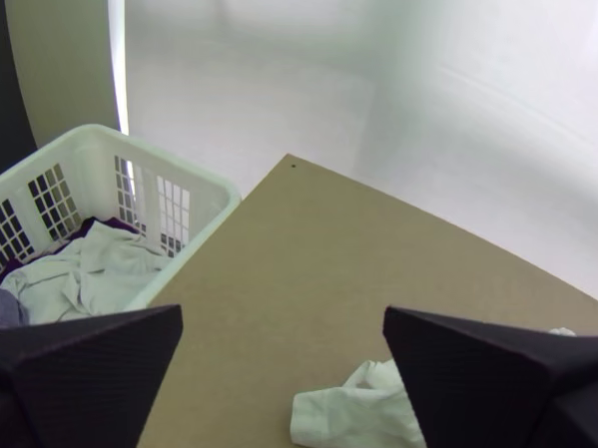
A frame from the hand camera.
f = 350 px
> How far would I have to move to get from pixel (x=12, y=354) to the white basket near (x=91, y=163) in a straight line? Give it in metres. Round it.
0.67 metres
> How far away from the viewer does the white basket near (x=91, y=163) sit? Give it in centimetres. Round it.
59 centimetres
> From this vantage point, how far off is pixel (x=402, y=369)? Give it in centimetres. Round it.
9 centimetres
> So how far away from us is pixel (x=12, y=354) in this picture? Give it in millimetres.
39 millimetres
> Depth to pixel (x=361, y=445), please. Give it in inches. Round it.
10 inches
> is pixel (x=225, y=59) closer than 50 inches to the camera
yes
